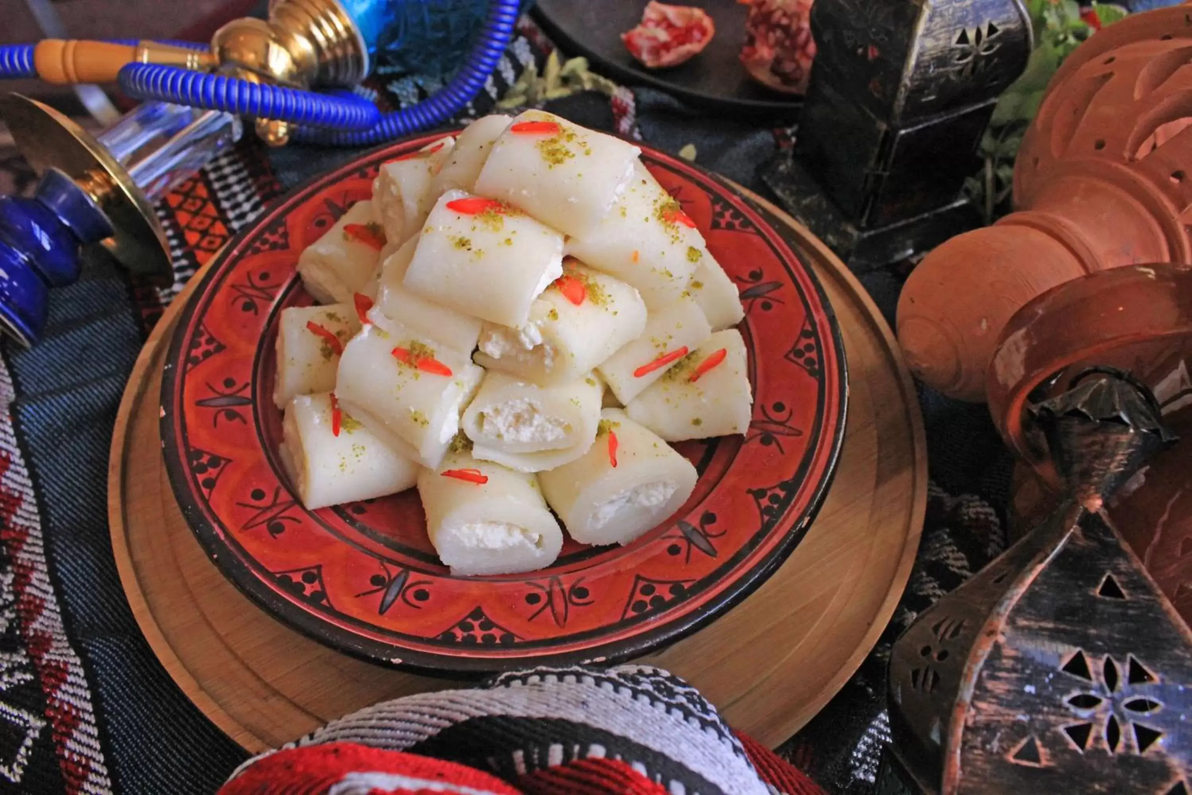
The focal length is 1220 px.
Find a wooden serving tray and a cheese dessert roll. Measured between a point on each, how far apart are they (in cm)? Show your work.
Wooden serving tray: at (722, 656), depth ~ 46.0 cm
Cheese dessert roll: at (566, 329), depth ~ 45.1 cm
Offset across the image ~ 13.6 cm
Depth offset = 46.0 - 45.1 = 0.9 cm
Total distance = sqrt(offset across the image**2 + depth offset**2) = sqrt(13.6**2 + 0.9**2) = 13.6 cm
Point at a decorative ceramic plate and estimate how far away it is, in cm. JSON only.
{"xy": [385, 536], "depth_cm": 46.7}
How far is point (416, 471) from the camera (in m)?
0.479
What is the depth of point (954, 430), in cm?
53.5
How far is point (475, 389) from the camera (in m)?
0.471
